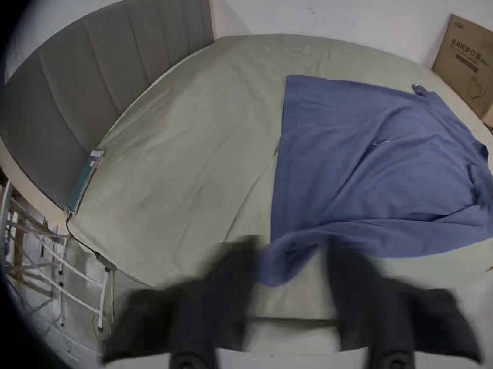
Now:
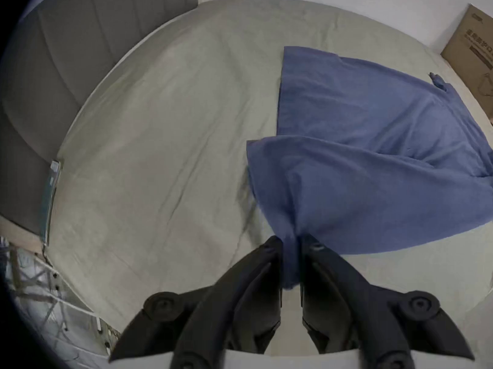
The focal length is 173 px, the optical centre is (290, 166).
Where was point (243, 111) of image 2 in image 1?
[258, 118]
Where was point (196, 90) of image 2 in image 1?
[224, 105]
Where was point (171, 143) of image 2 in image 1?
[208, 137]
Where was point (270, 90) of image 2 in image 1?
[277, 105]
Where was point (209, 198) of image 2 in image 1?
[235, 168]
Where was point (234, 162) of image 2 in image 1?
[252, 147]
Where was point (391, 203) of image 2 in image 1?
[364, 171]
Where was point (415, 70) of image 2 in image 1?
[398, 83]
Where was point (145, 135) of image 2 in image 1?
[186, 132]
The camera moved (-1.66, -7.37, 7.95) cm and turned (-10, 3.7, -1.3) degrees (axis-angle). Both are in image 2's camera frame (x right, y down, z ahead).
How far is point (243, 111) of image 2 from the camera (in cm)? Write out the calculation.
Same point in image 1: (258, 118)
Lens distortion: small
With the camera's turn undone = (258, 118) rotated by (10, -3.7, 1.3) degrees = (245, 82)
Shift in y = 82 - 111 = -29 px
Pixels from centre = 82 - 166 = -84 px
Depth = (focal length * move down - pixels from centre * move ahead) / shift = (173 * (-7.37) - (-84) * 7.95) / (-29) = (-1275.01 - (-667.8)) / (-29) = -607.21 / (-29) = 20.9 cm
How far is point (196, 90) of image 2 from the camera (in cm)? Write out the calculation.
Same point in image 1: (224, 105)
Lens distortion: too large to triangulate
Depth by eye ≈ 21.9 cm
